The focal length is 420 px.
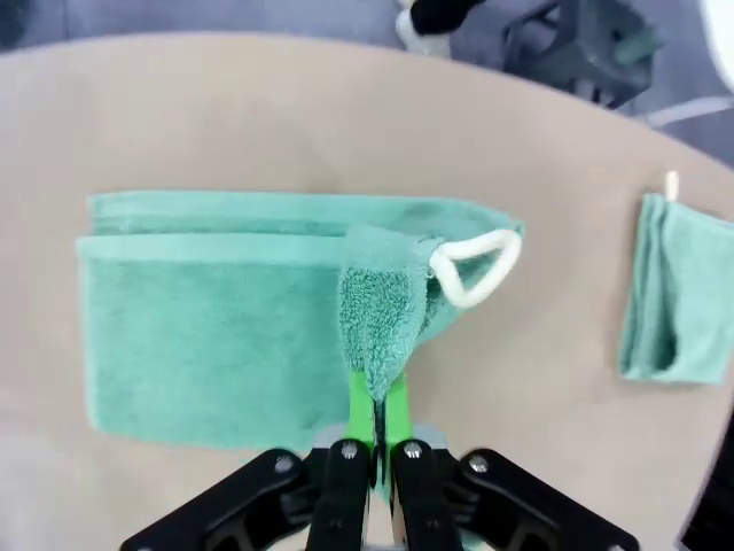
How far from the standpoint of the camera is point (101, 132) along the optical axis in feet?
0.816

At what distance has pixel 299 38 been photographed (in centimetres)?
26.2

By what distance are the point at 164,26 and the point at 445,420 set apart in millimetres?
1337

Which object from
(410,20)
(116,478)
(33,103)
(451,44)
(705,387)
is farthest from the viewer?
(451,44)

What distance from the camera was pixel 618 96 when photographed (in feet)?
2.974

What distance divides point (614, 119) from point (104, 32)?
1435 mm

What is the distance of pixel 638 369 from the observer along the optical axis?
0.301 meters

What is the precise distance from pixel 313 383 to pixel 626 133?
340 mm

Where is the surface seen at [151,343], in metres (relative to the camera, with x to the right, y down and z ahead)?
(-0.158, 0.043, 0.272)

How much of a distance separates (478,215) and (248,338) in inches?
7.28

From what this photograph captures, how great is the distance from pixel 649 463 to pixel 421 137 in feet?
1.364

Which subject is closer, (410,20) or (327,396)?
(327,396)

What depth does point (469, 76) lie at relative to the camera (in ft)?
0.921

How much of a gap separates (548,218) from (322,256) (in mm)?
176

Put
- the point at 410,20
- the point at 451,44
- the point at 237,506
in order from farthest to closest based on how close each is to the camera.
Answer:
the point at 451,44
the point at 410,20
the point at 237,506

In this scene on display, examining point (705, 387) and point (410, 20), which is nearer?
point (705, 387)

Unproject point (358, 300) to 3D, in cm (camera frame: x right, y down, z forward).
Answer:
(-0.4, 0.5, 13.7)

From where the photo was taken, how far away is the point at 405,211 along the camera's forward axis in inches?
11.13

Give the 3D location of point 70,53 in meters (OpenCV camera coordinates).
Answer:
(-0.242, -0.186, 0.234)

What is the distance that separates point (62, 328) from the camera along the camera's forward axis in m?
0.261

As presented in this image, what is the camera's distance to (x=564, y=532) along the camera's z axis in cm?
7.2

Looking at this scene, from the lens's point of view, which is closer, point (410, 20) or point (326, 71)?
point (326, 71)

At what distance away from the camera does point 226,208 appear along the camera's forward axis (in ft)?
0.880
